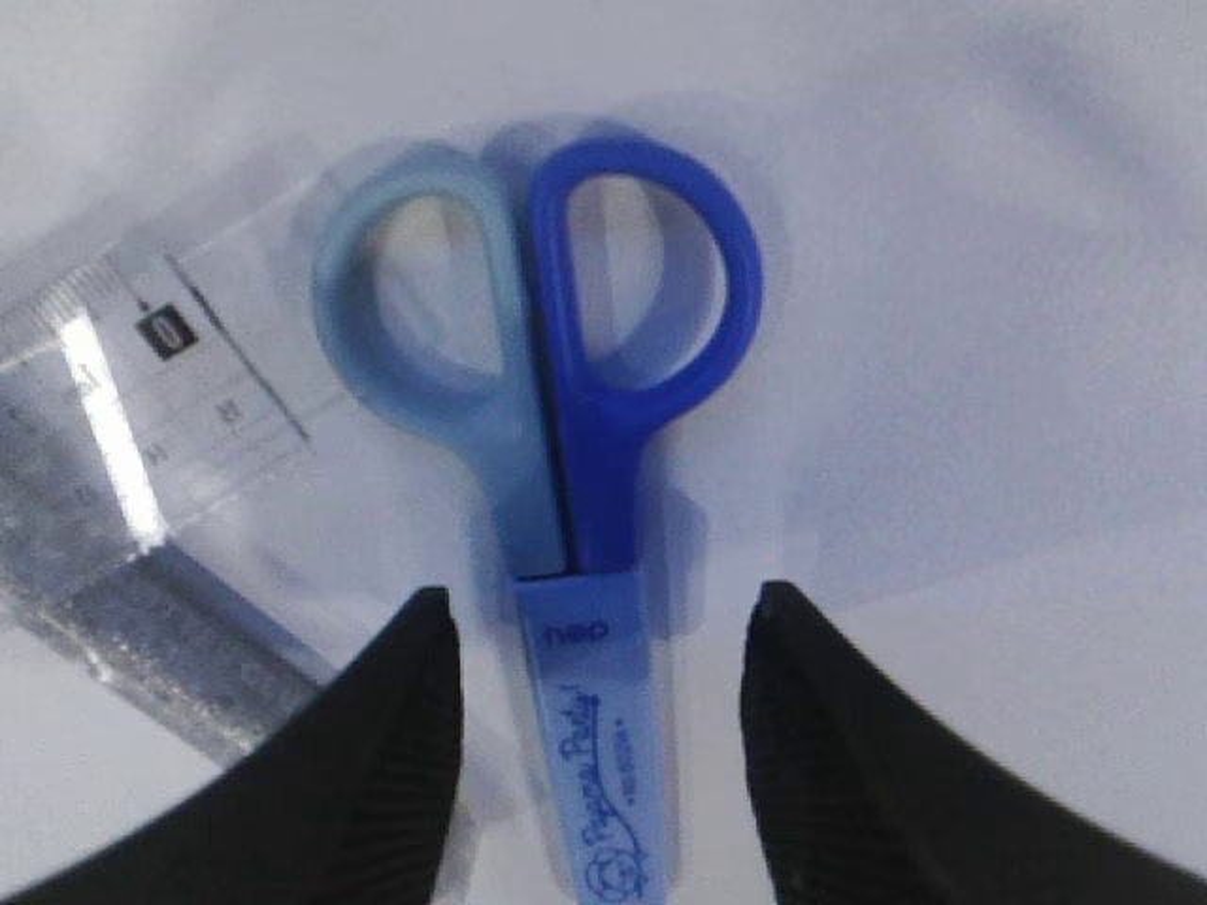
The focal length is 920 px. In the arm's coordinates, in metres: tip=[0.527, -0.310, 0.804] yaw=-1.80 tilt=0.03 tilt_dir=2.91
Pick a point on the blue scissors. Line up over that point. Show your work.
Blue scissors: at (551, 438)
Going straight down, the gripper lands at: (598, 597)
Error right in the image ≈ -0.005 m
Error up in the image ≈ 0.021 m
Image right, in the arm's axes = (cos(yaw), sin(yaw)) = (cos(-1.80), sin(-1.80)) = (-0.227, -0.974)
Image up, in the arm's axes = (-sin(yaw), cos(yaw)) = (0.974, -0.227)
Move = error right × image right + error up × image up = -0.005 × (-0.227, -0.974) + 0.021 × (0.974, -0.227) = (0.022, 0.000) m
Goal = tip + move = (0.527, -0.310) + (0.022, 0.000) = (0.549, -0.310) m
Length of the move = √(0.022² + 0.000²) = 0.022 m
Lined up before the move (within 0.02 m)? 0.022 ≥ 0.02, so no
